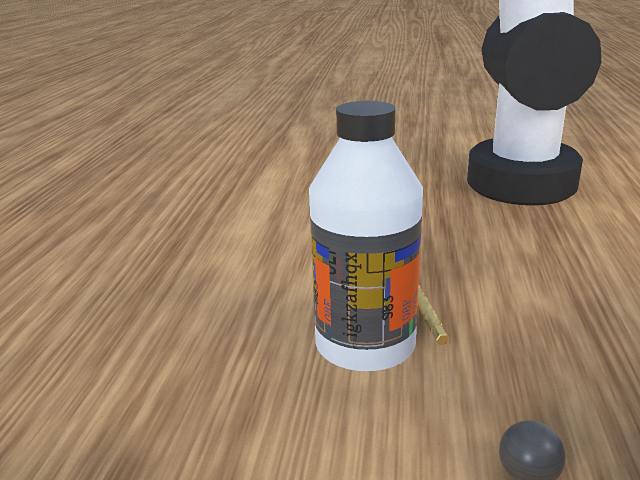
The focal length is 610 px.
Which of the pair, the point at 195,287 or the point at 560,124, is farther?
the point at 560,124

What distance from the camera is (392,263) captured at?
315 millimetres

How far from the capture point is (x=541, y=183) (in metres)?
0.528

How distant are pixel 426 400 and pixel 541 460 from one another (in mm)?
76

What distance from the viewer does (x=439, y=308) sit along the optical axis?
1.306 ft

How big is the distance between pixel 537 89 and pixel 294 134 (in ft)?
1.098

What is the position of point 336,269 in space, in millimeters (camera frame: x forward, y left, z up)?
(320, -9, -16)

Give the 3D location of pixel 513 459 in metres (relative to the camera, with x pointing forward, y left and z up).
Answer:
(0.259, -0.083, -0.094)

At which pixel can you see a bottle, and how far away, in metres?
(365, 243), 0.307 metres

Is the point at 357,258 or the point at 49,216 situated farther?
the point at 49,216

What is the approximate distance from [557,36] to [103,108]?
0.671 metres

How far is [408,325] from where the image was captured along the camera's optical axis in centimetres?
34.2

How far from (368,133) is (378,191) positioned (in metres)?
0.029

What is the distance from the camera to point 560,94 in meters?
0.502

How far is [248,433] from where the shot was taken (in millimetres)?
303

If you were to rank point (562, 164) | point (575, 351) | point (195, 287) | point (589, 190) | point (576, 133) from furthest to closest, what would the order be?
1. point (576, 133)
2. point (589, 190)
3. point (562, 164)
4. point (195, 287)
5. point (575, 351)

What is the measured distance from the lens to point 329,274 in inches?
12.77

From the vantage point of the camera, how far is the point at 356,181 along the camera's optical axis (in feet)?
0.988
